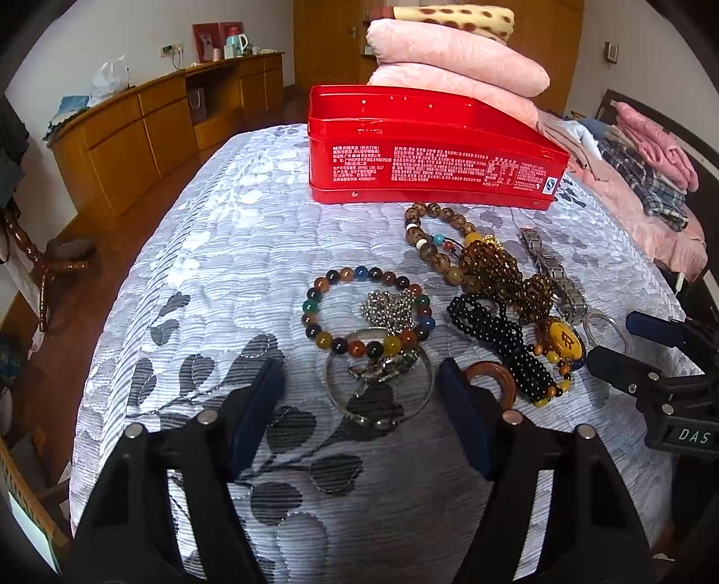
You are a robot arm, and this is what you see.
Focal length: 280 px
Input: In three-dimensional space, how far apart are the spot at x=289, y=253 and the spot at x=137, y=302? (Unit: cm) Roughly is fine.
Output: About 11 cm, straight-line.
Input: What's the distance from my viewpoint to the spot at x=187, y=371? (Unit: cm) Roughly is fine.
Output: That's 11 cm.
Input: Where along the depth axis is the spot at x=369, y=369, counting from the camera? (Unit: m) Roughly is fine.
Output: Maybe 0.12 m.
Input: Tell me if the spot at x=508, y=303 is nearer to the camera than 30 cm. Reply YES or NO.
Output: YES.
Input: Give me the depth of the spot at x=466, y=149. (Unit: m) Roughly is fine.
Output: About 0.18 m from the camera.
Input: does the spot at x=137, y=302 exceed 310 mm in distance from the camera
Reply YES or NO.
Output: NO.
